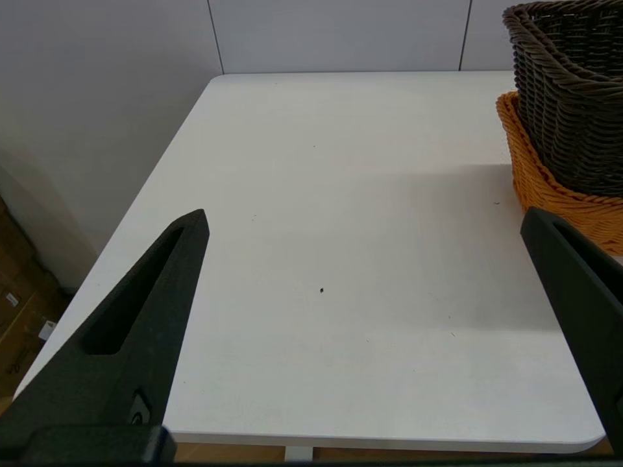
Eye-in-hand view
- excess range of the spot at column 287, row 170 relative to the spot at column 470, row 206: 6.6 centimeters
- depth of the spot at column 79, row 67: 73.1 centimeters
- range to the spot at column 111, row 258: 41.4 centimeters
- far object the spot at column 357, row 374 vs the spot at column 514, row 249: the spot at column 514, row 249
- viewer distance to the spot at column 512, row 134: 38.6 centimeters
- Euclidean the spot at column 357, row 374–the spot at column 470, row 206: 22.9 centimeters
